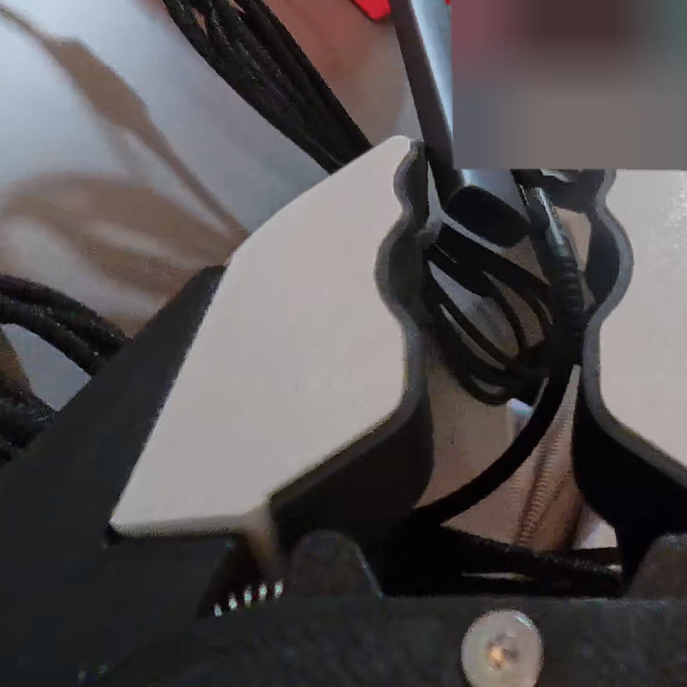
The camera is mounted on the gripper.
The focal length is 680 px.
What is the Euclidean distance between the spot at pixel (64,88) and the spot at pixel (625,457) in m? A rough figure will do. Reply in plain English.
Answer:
The real-world distance between the spot at pixel (64,88) and the spot at pixel (625,457) is approximately 0.19 meters.
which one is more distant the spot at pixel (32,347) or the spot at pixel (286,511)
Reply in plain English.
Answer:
In this photo, of the spot at pixel (32,347) and the spot at pixel (286,511), the more distant one is the spot at pixel (32,347).
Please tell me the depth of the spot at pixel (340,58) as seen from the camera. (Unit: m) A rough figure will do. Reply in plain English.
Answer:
In camera coordinates, the spot at pixel (340,58) has a depth of 0.32 meters.
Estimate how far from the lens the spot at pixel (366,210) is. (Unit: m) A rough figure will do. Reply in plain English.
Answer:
Along the camera's viewing axis, the spot at pixel (366,210) is 0.10 meters out.
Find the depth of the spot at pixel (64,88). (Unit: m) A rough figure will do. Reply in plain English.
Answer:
The range from the camera to the spot at pixel (64,88) is 0.20 meters.
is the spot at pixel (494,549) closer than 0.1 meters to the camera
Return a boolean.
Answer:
False
